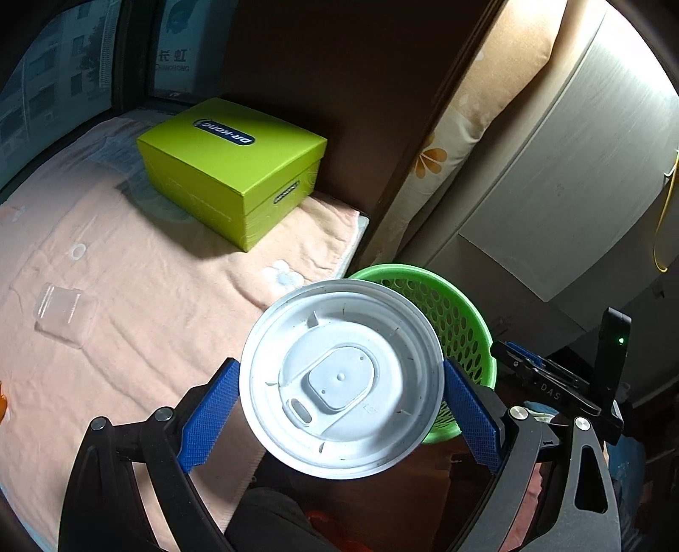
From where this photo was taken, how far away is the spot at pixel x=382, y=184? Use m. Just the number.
0.328
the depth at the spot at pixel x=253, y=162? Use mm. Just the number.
221
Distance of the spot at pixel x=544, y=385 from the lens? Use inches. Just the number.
6.3
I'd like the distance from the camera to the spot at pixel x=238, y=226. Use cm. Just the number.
24.1
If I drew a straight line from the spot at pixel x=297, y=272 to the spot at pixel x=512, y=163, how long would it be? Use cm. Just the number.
48.4
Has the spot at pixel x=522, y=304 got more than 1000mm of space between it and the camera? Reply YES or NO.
NO
